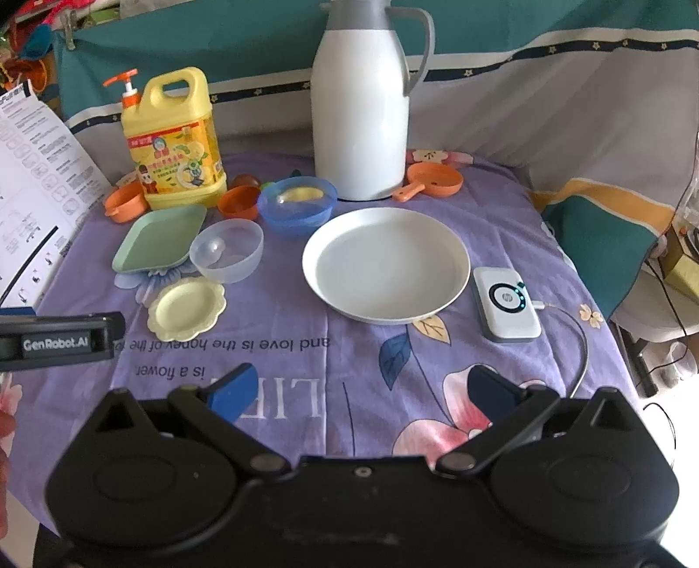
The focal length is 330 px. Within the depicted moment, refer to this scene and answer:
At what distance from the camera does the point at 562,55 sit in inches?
14.50

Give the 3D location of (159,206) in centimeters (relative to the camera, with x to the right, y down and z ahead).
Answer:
(-33.9, -13.8, 45.7)

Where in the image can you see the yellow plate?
(187, 309)

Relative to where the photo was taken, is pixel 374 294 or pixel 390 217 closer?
pixel 374 294

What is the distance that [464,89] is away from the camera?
1.526 feet

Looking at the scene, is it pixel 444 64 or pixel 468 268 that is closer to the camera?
pixel 468 268

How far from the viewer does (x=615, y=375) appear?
27.5 centimetres

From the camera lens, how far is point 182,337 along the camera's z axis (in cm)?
30.0

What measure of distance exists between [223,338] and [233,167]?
37.8cm

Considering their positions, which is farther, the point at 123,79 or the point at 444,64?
the point at 444,64

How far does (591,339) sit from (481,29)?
1.543ft

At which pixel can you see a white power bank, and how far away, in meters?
(506, 303), 0.320 meters

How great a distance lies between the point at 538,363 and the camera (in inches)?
11.34

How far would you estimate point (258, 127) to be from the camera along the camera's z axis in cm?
53.5

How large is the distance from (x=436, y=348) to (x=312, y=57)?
1.652ft

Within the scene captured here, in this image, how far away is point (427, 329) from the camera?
0.319 meters

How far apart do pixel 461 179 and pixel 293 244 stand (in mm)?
298

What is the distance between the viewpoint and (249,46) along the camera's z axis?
421 millimetres

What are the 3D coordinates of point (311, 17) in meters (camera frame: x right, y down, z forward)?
(-0.080, -0.436, 0.381)
